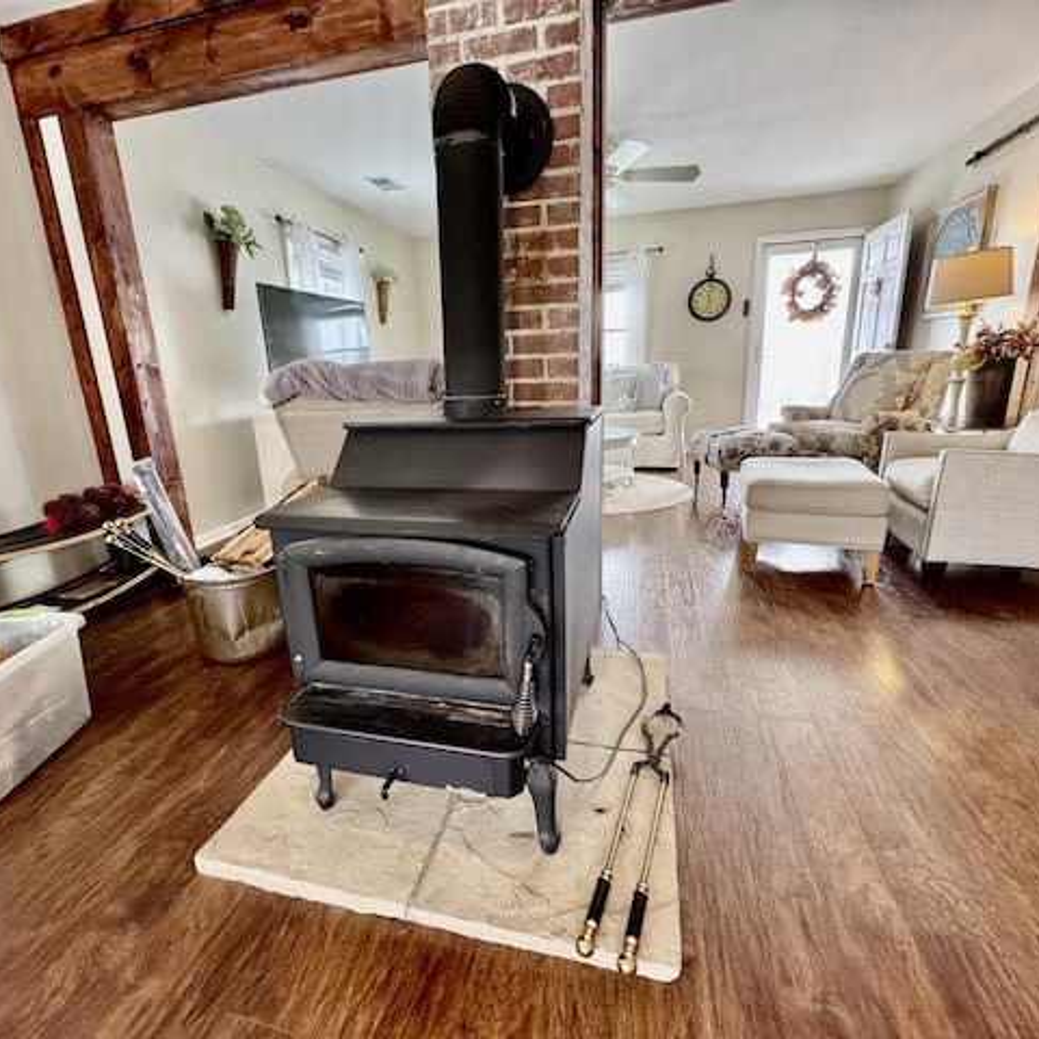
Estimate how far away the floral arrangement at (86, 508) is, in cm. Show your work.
Edges: (42, 522), (140, 498)
True span ≈ 36.8 cm
Span in pixels = √((140 − 42)² + (522 − 498)²) = 101 px
Focal length ≈ 570 px
Depth = focal length × true span / span in pixels = 570 × 36.8 / 101 = 207.7 cm
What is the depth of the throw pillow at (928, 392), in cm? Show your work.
Edges: (944, 357), (925, 417)
True span ≈ 38.6 cm
Span in pixels = √((944 − 925)² + (417 − 357)²) = 63 px
Depth = focal length × true span / span in pixels = 570 × 38.6 / 63 = 349.2 cm
